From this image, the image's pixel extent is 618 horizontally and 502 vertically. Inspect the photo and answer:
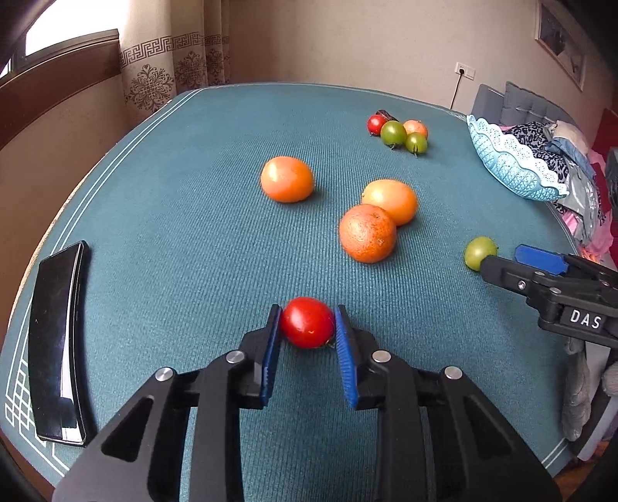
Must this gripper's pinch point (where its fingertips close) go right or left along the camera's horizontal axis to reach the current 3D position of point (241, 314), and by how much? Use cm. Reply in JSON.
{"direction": "left", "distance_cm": 3.7}

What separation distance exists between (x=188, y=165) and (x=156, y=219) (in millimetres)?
81

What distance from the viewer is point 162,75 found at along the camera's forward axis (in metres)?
0.408

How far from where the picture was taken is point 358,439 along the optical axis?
93 millimetres

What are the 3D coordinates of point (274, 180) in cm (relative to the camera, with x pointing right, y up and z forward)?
(-2.4, 5.5, 16.9)

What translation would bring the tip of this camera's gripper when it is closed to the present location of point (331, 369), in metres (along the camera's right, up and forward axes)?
(0.014, -0.028, -0.013)

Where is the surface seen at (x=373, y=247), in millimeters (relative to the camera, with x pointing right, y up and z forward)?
(41, 4, 142)

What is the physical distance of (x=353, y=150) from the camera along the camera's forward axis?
0.256 m

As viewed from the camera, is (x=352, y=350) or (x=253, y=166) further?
(x=253, y=166)

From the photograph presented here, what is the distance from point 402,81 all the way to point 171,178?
5.295 ft

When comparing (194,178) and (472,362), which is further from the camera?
(194,178)

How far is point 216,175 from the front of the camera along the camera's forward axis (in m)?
0.207

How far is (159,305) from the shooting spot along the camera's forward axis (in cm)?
12.7

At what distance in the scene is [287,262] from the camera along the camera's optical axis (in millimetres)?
157

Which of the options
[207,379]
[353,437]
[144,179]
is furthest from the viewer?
[144,179]

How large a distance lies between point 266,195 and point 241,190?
0.074ft

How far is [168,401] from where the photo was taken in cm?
5.1

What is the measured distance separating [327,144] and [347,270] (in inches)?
6.84

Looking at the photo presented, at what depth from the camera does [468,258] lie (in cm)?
15.9

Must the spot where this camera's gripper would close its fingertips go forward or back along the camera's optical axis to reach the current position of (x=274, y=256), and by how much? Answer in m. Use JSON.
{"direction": "forward", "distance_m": 0.028}

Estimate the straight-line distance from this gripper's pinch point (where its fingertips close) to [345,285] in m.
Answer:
0.036

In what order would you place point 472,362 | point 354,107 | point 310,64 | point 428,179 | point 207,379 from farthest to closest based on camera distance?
point 310,64
point 354,107
point 428,179
point 472,362
point 207,379

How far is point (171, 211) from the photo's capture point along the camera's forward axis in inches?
6.91

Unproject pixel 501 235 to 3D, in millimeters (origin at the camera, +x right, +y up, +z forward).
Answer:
(214, 21, 196)

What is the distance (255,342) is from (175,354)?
0.064 m

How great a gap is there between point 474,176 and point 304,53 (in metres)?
1.354
